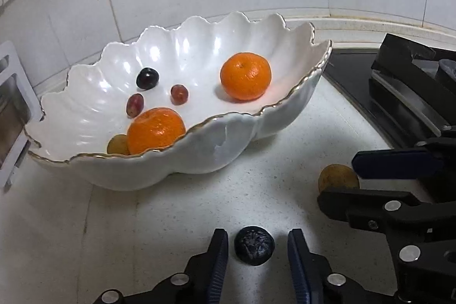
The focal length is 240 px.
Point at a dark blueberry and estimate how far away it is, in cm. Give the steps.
Position in the image: (254, 246)
Opposite edges: (239, 231), (267, 259)
Apparent span = sqrt((267 - 239)^2 + (259 - 231)^2) = 40 px
Real span ≈ 2.2 cm
Distance from the camera = focal length * real span / apparent span = 240 * 2.2 / 40 = 13.2 cm
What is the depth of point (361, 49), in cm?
31.2
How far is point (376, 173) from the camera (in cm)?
13.5
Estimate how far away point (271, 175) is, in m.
0.17
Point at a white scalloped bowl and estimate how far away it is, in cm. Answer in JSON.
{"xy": [83, 115], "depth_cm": 19.7}
